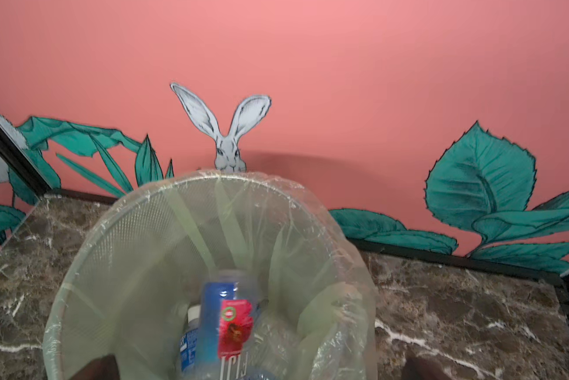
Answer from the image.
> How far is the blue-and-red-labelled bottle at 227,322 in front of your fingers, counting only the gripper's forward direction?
240 millimetres
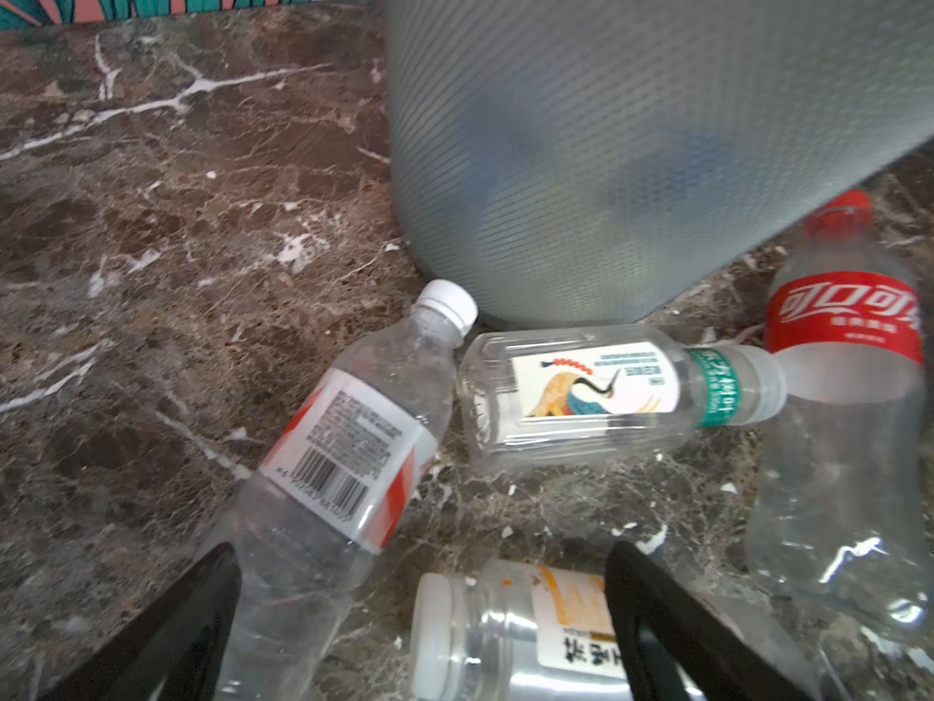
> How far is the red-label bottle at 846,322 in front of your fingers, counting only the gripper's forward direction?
124 millimetres
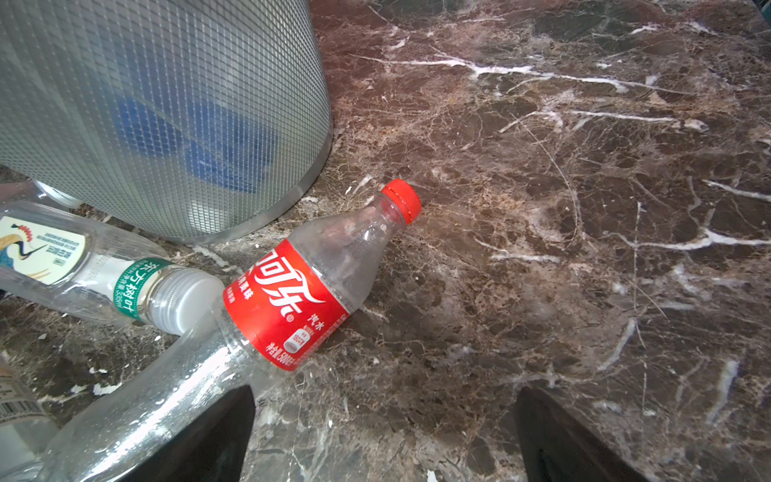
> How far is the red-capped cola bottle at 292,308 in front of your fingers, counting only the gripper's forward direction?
53 millimetres
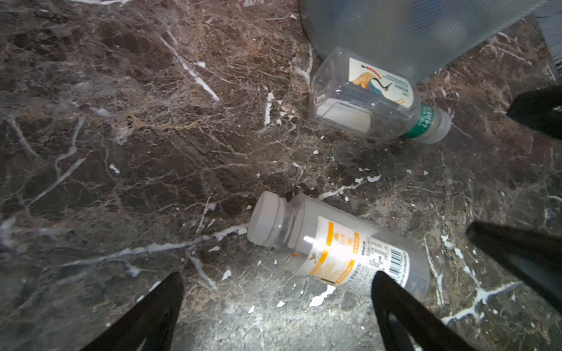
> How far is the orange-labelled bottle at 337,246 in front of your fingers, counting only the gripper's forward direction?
42 millimetres
